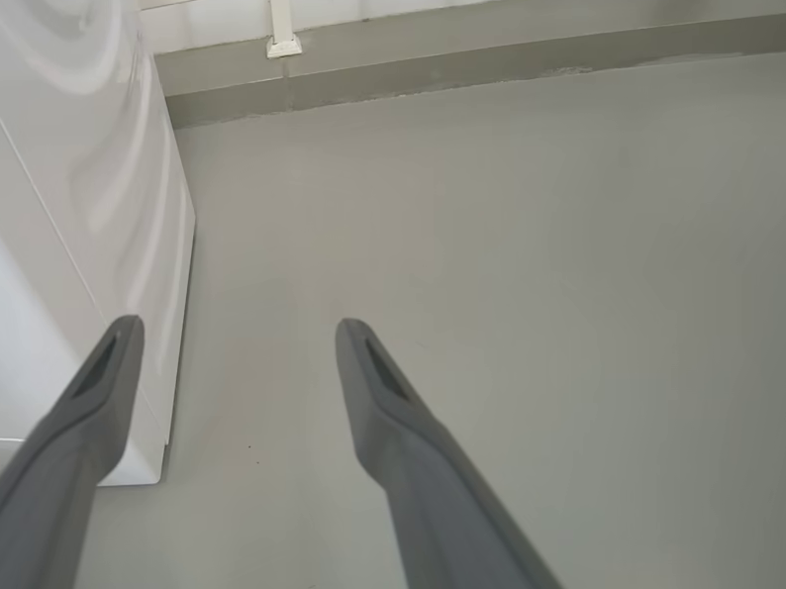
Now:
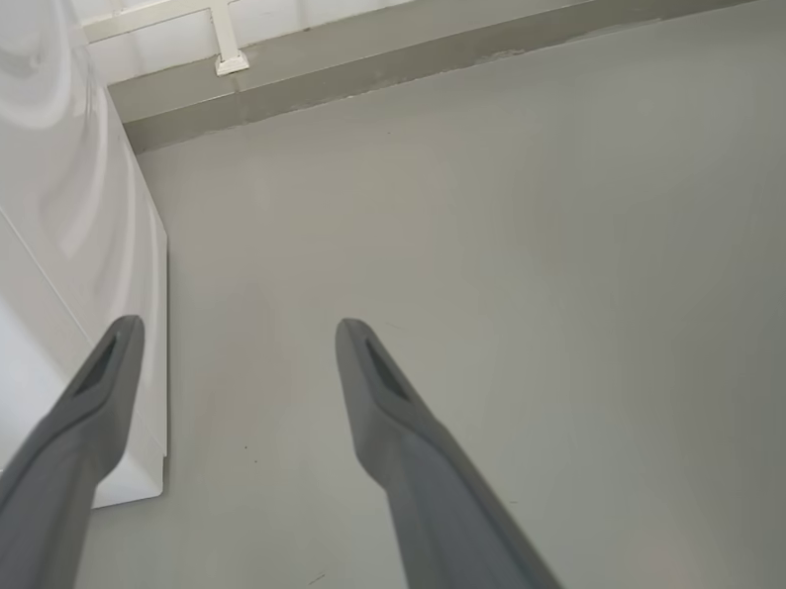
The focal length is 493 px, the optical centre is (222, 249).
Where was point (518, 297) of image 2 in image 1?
[556, 331]
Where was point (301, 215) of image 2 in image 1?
[335, 214]
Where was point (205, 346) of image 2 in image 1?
[220, 337]
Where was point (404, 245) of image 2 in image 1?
[441, 259]
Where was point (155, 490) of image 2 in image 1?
[153, 478]
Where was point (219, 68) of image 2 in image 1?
[270, 50]
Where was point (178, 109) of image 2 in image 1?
[222, 88]
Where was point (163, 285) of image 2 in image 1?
[185, 268]
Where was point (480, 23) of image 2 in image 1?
[550, 34]
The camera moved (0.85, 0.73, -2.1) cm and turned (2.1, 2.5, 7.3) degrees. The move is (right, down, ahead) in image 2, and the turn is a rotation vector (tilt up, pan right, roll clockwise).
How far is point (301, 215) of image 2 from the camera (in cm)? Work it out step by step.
In image 1: (335, 214)
Lens distortion: small
Corrected for the turn = (335, 214) rotated by (-2.1, -2.5, -7.3) degrees = (308, 220)
Parallax in x = 308 - 301 = 7 px, too small to triangulate
Estimated depth ~ 73.9 cm
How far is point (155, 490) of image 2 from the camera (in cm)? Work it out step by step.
In image 1: (153, 478)
Lens distortion: small
Corrected for the turn = (153, 478) rotated by (-2.1, -2.5, -7.3) degrees = (161, 510)
Parallax in y = 510 - 490 = 20 px
Pixels from centre = 510 - 249 = 261 px
Depth = (focal length * move down - pixels from centre * move ahead) / parallax = (493 * 0.73 - 261 * (-2.1)) / 20 = (359.89 - (-548.1)) / 20 = 907.99 / 20 = 45.4 cm
